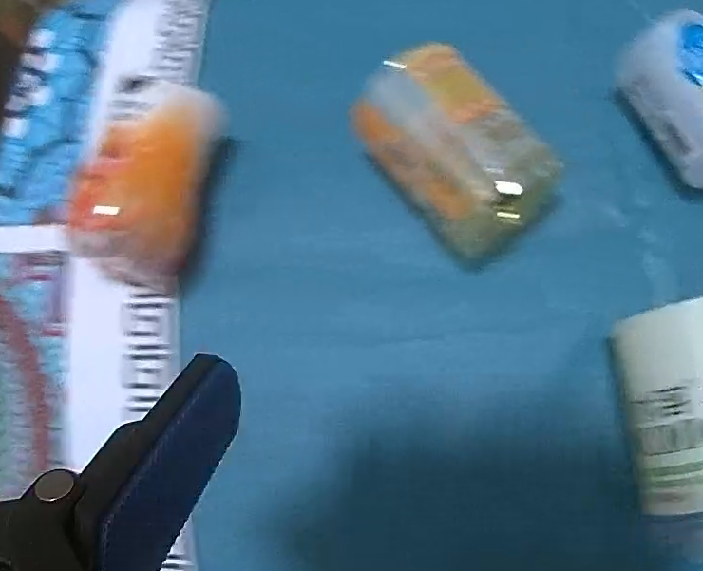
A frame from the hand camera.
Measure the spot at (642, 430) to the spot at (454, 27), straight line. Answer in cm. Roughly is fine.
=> Roughly 23 cm in a straight line.
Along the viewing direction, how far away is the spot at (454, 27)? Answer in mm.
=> Around 300 mm.
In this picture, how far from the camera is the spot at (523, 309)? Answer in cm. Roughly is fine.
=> Looks like 26 cm.
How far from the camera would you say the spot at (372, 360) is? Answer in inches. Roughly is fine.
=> About 10 in from the camera.
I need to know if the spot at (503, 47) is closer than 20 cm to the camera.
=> No.
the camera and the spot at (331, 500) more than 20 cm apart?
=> Yes.
